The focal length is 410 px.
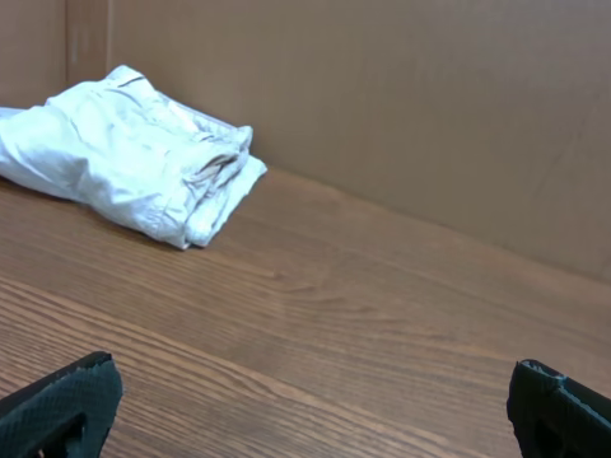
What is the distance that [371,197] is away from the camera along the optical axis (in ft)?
2.075

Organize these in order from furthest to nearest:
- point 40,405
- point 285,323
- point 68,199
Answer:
point 68,199
point 285,323
point 40,405

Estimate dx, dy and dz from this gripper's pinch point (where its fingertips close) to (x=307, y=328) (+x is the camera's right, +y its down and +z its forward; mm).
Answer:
(0, 52, 263)

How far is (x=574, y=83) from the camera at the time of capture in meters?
0.500

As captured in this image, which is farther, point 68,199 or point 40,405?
point 68,199

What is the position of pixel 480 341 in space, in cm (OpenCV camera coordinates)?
(17.4, 11.2, 40.5)

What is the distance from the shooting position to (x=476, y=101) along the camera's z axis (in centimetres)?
53.8

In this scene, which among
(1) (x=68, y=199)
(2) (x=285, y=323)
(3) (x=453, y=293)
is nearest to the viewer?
(2) (x=285, y=323)

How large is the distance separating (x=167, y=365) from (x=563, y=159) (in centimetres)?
54.2

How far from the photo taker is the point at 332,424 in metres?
0.283

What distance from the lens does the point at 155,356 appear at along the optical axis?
29.3 centimetres

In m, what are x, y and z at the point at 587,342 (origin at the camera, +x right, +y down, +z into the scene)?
(0.317, 0.128, 0.451)

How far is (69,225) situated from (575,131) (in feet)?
1.969

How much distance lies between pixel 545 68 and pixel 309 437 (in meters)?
0.504

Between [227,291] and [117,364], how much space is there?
0.372 ft

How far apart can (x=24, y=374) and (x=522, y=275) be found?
0.555 metres

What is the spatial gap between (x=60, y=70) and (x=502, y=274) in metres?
0.760

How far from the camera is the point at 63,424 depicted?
0.077 m

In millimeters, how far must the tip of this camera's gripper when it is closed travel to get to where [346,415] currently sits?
222

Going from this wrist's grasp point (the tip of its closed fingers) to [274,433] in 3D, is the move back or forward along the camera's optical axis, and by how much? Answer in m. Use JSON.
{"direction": "forward", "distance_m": 0.171}

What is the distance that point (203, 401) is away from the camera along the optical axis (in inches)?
10.75

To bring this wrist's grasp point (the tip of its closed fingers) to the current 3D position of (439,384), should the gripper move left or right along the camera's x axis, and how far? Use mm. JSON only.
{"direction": "right", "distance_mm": 111}

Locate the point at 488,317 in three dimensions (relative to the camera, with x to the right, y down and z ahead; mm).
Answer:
(199, 97, 444)

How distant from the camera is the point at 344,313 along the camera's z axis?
388mm

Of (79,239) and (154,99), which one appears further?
(154,99)

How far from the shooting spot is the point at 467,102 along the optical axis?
1.773ft
